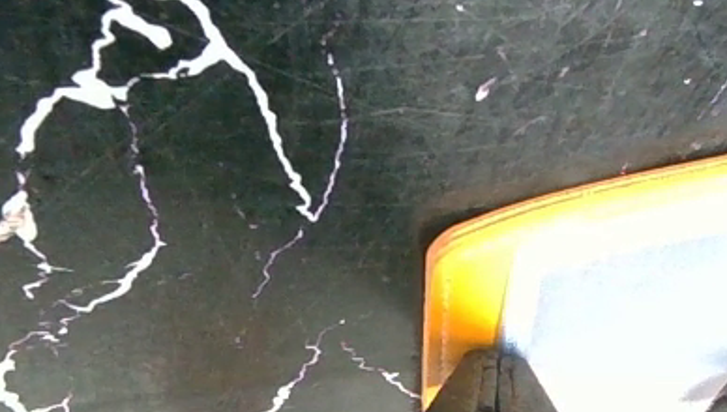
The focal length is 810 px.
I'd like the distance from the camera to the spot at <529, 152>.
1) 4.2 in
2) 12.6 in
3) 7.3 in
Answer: 1
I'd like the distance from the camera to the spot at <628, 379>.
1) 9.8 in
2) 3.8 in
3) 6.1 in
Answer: 3
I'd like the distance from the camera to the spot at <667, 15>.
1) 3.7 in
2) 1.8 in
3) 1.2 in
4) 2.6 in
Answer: 1
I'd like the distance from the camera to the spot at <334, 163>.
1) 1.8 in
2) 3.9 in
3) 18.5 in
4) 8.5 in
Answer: 2
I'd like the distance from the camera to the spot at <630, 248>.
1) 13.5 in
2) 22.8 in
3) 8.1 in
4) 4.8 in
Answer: 4
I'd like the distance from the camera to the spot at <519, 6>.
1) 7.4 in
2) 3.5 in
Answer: 2
